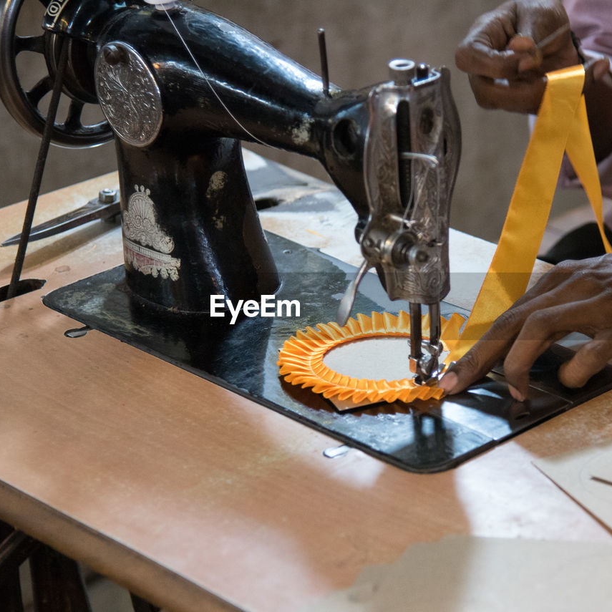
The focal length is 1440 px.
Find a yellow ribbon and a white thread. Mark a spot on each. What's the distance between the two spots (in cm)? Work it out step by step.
Yellow ribbon: at (537, 200), depth ≈ 94.1 cm
White thread: at (210, 81), depth ≈ 86.2 cm
Difference in the image plane ≈ 21.9 cm
Depth difference = 94.1 - 86.2 = 7.9 cm
Total distance = √(difference in the image plane² + depth difference²) = √(21.9² + 7.9²) = 23.3 cm
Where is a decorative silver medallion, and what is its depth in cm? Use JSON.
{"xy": [128, 94], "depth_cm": 89.0}
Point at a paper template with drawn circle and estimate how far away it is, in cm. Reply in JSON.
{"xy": [604, 493], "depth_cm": 75.3}
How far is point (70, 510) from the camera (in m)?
0.760
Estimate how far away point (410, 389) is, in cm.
82.7
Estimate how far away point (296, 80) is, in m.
0.851
